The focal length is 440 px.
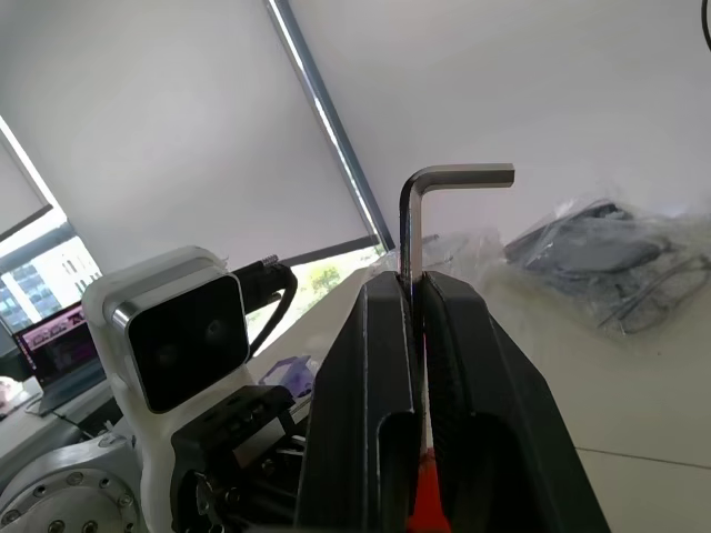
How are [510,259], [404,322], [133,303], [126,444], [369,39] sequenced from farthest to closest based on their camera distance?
[369,39] → [510,259] → [126,444] → [133,303] → [404,322]

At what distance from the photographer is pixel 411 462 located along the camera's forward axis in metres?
0.061

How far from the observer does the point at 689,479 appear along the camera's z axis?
26.4cm

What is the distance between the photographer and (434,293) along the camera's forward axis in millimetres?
83

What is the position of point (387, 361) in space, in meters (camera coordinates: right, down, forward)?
(0.005, 0.014, 0.066)

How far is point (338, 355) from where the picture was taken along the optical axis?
0.229ft

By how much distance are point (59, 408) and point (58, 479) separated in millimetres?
1034

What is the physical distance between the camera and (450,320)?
0.074m

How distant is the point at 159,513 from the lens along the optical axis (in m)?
0.151

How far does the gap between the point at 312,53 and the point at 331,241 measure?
0.460 meters

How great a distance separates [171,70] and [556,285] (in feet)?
3.615

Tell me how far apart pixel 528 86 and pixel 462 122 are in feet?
0.450

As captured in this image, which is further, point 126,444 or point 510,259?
point 510,259

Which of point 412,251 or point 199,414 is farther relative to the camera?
point 199,414

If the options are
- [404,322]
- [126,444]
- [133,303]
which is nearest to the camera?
[404,322]

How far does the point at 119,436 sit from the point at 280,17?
3.061 feet

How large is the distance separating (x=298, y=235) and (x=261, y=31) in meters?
0.512

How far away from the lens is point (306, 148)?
106.5cm

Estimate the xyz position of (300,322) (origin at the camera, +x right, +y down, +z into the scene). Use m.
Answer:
(-0.097, 0.106, 0.823)

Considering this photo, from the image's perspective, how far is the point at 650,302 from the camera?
41.1 centimetres

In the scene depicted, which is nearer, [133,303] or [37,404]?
[133,303]

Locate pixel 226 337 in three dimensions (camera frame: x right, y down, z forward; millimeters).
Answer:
(-45, 26, 159)

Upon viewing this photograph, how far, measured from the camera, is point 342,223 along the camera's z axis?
1.135 metres
